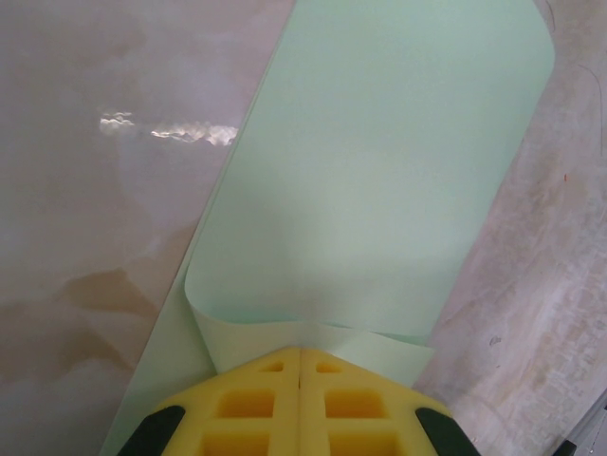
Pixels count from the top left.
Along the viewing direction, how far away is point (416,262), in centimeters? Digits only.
11
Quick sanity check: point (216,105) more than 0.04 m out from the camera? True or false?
true
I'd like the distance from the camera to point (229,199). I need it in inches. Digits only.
3
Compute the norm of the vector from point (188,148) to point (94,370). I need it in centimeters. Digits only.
4
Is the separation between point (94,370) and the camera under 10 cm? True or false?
true
